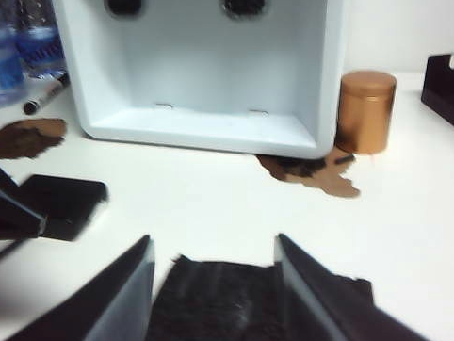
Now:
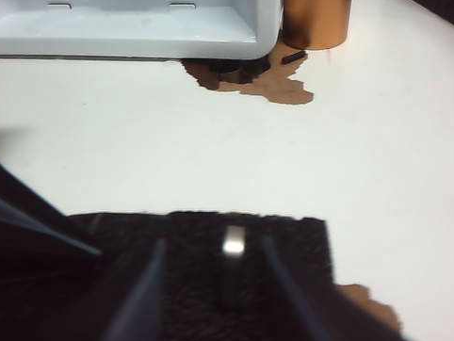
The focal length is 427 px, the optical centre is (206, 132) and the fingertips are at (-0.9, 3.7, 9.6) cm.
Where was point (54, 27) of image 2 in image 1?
[160, 123]
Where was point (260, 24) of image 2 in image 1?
[320, 133]
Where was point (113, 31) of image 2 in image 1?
[205, 129]
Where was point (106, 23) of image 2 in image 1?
[200, 122]
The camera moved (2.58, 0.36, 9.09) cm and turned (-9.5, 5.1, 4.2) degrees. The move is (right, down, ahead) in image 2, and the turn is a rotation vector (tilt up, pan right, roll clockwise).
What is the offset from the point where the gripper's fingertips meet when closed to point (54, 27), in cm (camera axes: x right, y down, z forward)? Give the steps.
Match in image 1: (160, 123)
Lens distortion: small
With the camera's turn undone = (160, 123) rotated by (9.5, -5.1, -4.2) degrees = (117, 56)
Parallax in x = 117 - 54 = 63 px
Pixels from centre = 117 - 206 = -89 px
Depth = (focal length * move right - pixels from centre * move ahead) / parallax = (427 * 2.58 - (-89) * 9.09) / 63 = (1101.66 - (-809.01)) / 63 = 1910.67 / 63 = 30.3 cm
Right of the camera = (x - centre x) * depth / focal length = (54 - 206) * 30.3 / 427 = -10.8 cm
Down from the camera = (y - centre y) * depth / focal length = (27 - 132) * 30.3 / 427 = -7.5 cm
From the fingertips = (right, down, depth) - fingertips = (-10.8, -7.5, 30.3) - (-0.9, 3.7, 9.6) = (-9.9, -11.2, 20.7) cm
If I closed now, would that point be between the fingertips? no
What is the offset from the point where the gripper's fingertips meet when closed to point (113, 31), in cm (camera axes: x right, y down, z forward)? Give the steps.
Match in image 1: (205, 129)
Lens distortion: small
With the camera's turn undone = (205, 129) rotated by (9.5, -5.1, -4.2) degrees = (164, 59)
Parallax in x = 164 - 113 = 51 px
Pixels from centre = 164 - 206 = -42 px
Depth = (focal length * move right - pixels from centre * move ahead) / parallax = (427 * 2.58 - (-42) * 9.09) / 51 = (1101.66 - (-381.78)) / 51 = 1483.44 / 51 = 29.1 cm
Right of the camera = (x - centre x) * depth / focal length = (113 - 206) * 29.1 / 427 = -6.3 cm
Down from the camera = (y - centre y) * depth / focal length = (31 - 132) * 29.1 / 427 = -6.9 cm
From the fingertips = (right, down, depth) - fingertips = (-6.3, -6.9, 29.1) - (-0.9, 3.7, 9.6) = (-5.4, -10.6, 19.5) cm
If I closed now, would that point be between the fingertips? no
